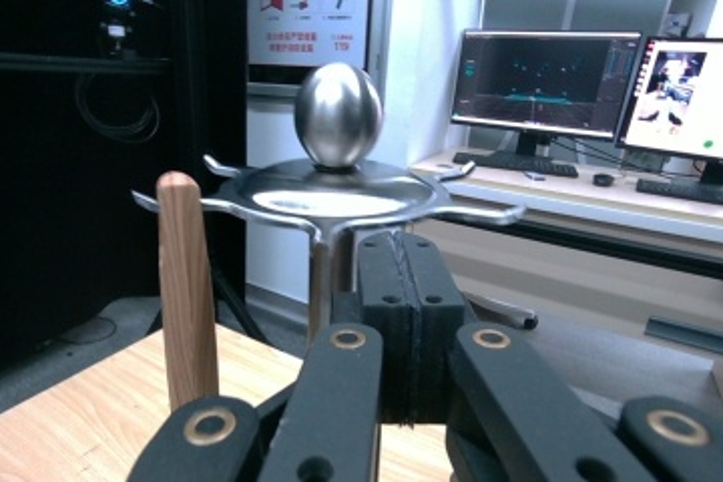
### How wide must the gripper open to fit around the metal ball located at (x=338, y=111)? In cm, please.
roughly 3.0 centimeters

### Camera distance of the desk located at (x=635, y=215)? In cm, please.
roughly 117.6 centimeters

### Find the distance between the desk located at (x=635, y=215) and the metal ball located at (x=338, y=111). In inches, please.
roughly 50.5 inches

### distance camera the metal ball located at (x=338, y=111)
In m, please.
roughly 0.144 meters

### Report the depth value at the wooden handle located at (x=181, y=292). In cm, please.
roughly 15.9 centimeters

